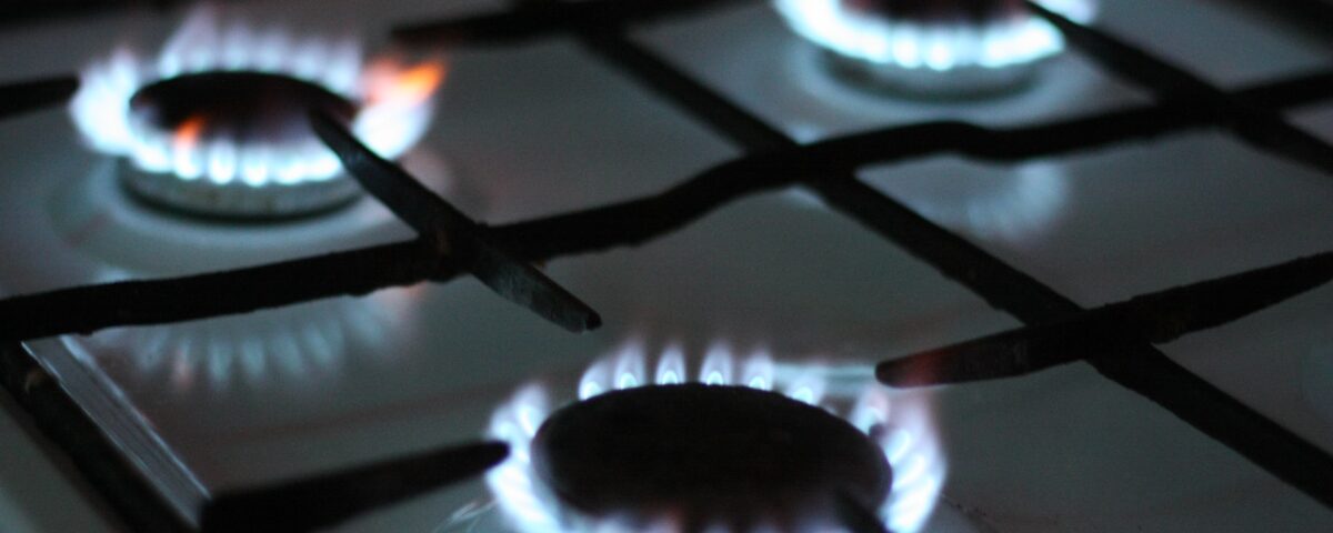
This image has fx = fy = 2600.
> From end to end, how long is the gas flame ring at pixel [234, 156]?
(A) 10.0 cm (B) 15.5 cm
A
